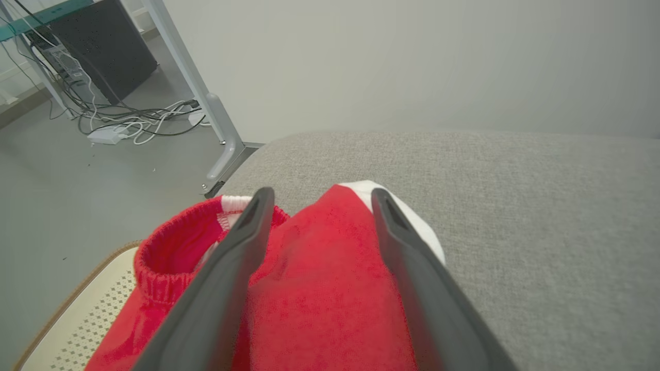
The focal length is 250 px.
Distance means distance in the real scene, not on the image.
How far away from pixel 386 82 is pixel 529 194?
1.273 feet

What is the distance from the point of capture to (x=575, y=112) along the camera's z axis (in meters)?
0.42

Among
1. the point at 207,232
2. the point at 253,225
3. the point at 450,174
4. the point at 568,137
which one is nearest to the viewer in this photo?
the point at 253,225

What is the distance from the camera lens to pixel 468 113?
48.4cm

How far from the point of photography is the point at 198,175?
33.34 inches

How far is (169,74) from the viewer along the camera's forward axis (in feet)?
5.10

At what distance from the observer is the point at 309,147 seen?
27.2 centimetres

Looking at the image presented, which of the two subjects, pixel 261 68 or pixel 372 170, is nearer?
pixel 372 170

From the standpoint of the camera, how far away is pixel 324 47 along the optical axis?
0.49 meters

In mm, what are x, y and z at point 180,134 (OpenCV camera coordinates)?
(-632, -191, 1051)

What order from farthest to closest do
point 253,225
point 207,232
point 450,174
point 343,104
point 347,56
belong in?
point 343,104, point 347,56, point 450,174, point 207,232, point 253,225

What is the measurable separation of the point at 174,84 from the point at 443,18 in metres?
1.52

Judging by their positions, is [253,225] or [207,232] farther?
[207,232]

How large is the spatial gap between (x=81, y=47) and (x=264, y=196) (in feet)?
5.74

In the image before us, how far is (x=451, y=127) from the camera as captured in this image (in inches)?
20.18

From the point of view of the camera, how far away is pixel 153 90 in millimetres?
1426

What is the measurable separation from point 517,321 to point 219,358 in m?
0.13

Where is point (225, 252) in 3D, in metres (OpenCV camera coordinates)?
(-0.030, 0.021, 0.073)

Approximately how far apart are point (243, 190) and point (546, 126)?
0.54m

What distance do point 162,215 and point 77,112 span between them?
4.075 ft

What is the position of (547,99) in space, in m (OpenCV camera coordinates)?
(0.374, -0.139, 0.420)

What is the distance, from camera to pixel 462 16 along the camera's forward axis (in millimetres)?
379

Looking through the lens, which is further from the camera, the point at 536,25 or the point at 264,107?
the point at 264,107
